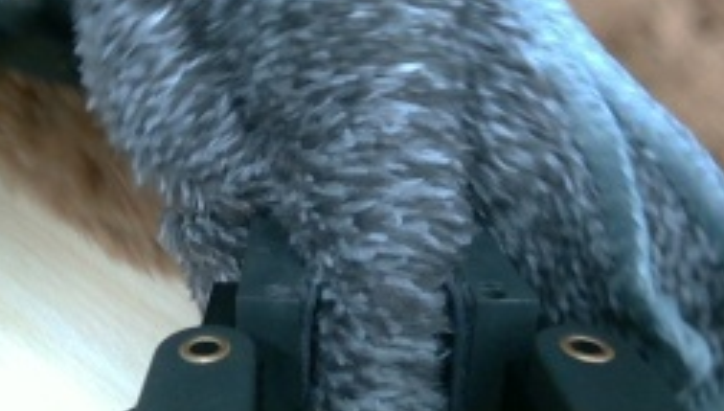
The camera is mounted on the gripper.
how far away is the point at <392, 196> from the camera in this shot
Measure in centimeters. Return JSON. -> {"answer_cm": 8.4}
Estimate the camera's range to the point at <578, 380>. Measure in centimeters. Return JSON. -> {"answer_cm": 6.9}
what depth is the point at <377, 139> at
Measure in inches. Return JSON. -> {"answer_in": 3.3}
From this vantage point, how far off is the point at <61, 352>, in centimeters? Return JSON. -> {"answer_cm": 17.3}
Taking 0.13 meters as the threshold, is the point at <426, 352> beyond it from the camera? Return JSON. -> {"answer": false}
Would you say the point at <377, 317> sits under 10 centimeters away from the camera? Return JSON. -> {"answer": true}
